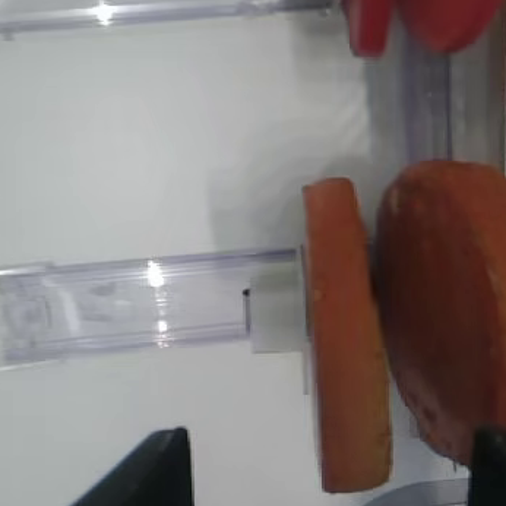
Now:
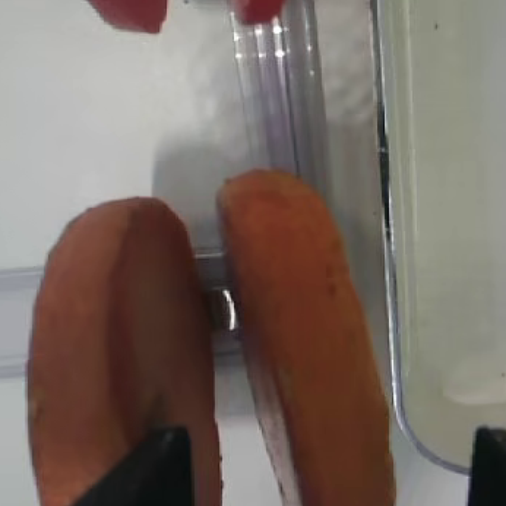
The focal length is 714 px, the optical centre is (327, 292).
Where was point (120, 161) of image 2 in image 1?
[295, 176]
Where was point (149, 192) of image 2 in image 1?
hidden
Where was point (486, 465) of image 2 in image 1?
on the gripper
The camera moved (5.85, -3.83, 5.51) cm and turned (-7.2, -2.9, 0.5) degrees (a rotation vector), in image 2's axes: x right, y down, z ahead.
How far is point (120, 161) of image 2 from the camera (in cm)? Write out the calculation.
Same point in image 1: (295, 176)
Lens distortion: small
Without the rotation = (295, 176) rotated by (7.2, 2.9, -0.5) degrees = (329, 82)
Shift in x = 329 - 120 = 209 px
Pixels from centre = 329 - 327 = 2 px
Depth = (focal length × move right - pixels from centre × move ahead) / shift = (714 × 5.85 - 2 × 5.51) / 209 = (4176.9 - 11.02) / 209 = 4165.88 / 209 = 19.9 cm
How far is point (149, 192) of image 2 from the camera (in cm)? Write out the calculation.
Same point in image 1: hidden, so can't triangulate
Depth by eye ≈ 20.4 cm
